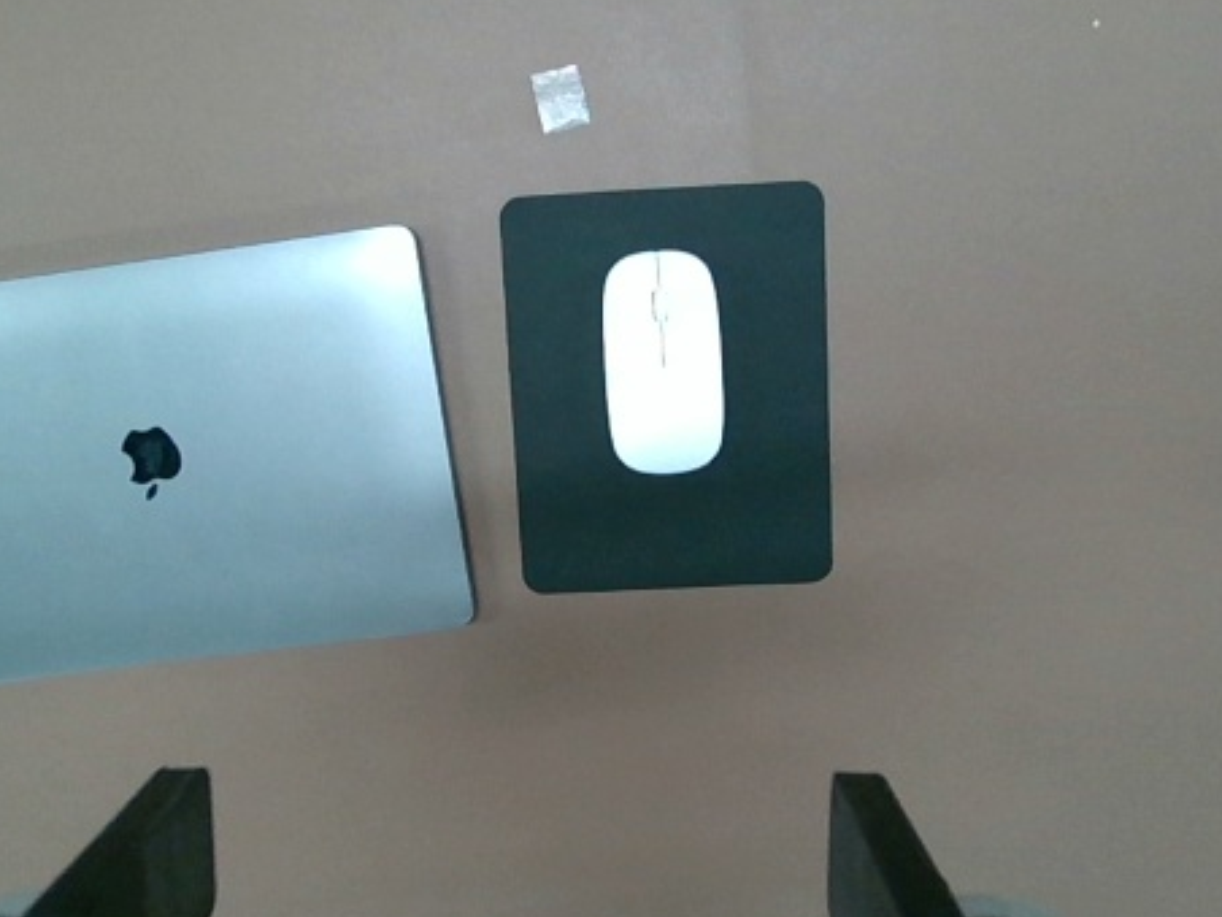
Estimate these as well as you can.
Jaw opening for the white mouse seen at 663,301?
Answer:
6 cm.
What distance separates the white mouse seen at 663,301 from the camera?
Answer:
53 cm.
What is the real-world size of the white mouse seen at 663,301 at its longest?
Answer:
11 cm.
